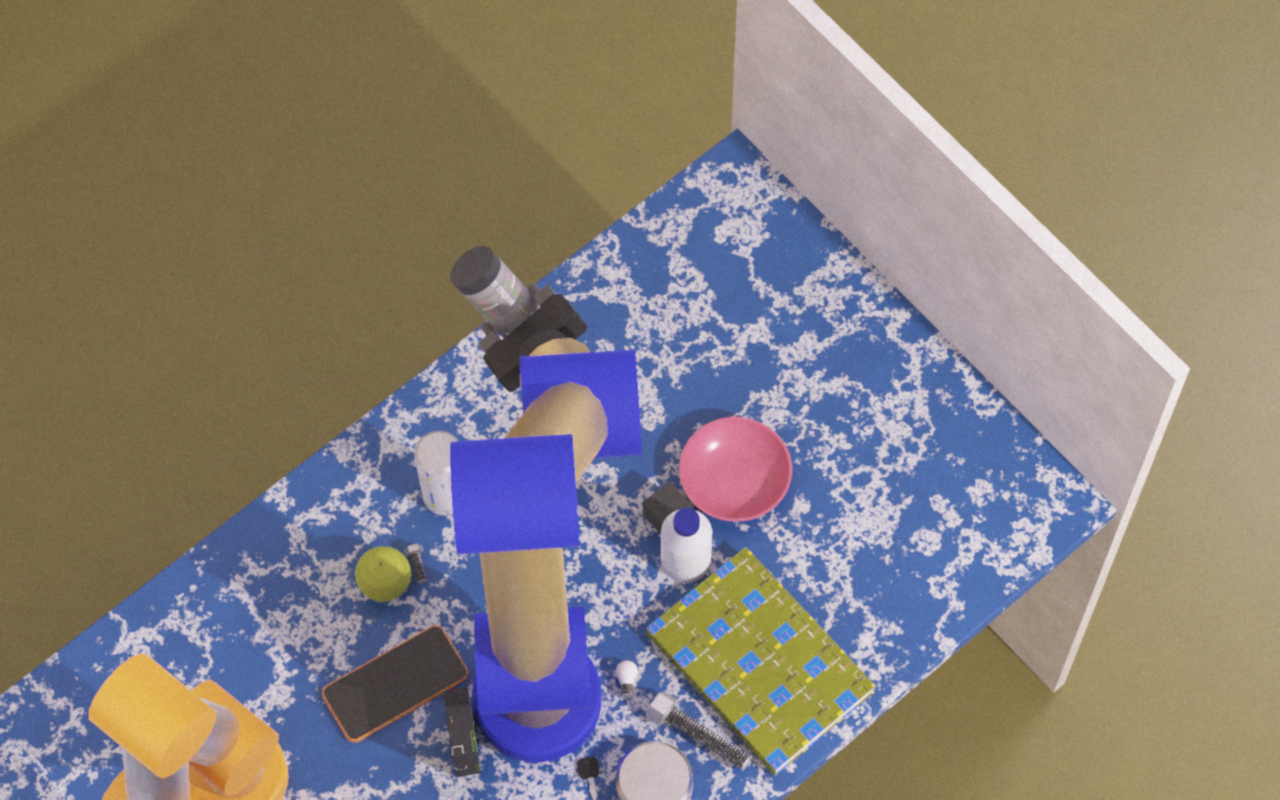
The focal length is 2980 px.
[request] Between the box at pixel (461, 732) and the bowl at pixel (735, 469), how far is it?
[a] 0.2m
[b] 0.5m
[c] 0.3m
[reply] b
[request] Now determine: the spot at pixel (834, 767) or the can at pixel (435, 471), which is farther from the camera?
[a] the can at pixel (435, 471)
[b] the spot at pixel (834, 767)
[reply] b
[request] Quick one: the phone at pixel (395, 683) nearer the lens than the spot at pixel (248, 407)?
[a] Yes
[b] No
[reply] a
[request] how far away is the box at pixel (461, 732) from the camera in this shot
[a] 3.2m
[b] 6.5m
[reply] a
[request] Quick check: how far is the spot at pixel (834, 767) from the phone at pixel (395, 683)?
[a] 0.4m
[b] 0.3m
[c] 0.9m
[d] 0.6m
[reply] c
